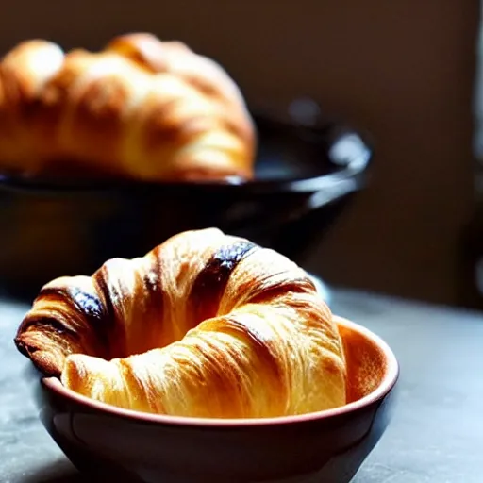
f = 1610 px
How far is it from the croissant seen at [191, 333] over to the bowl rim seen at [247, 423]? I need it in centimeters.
~5.6 centimetres
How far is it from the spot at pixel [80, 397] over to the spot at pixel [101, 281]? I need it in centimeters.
~7.0 centimetres
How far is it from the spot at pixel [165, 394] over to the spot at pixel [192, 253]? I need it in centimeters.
~8.6 centimetres
